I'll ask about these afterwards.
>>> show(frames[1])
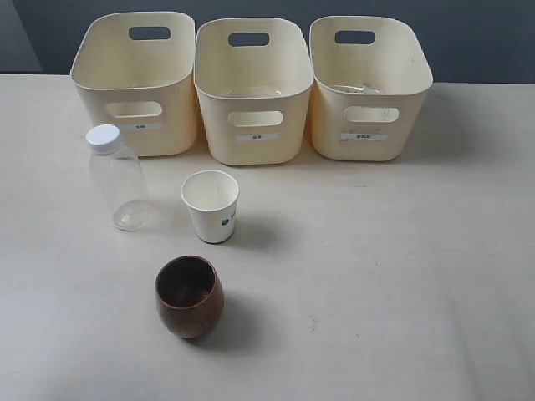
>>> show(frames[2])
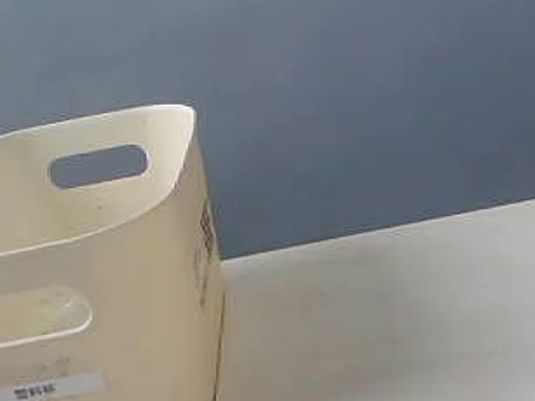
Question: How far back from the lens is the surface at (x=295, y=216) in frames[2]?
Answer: 101.5 cm

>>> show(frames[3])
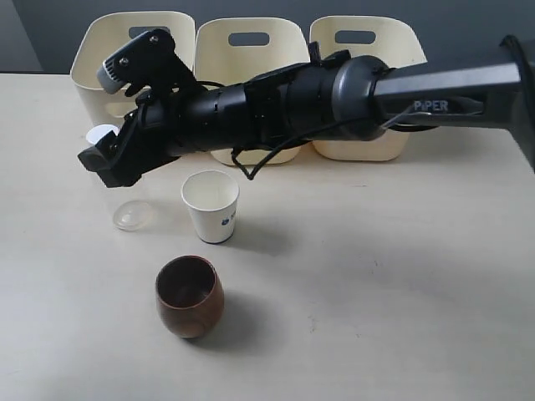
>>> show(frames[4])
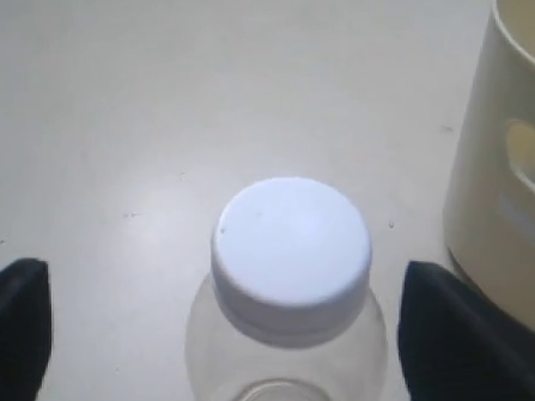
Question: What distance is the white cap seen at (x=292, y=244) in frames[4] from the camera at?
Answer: 13.6 cm

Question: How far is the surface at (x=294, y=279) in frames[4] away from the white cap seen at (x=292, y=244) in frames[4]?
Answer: 0.9 cm

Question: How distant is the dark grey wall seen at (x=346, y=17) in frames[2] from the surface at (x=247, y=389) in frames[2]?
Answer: 52.0 cm

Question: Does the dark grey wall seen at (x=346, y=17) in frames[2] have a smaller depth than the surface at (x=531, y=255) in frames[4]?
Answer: No

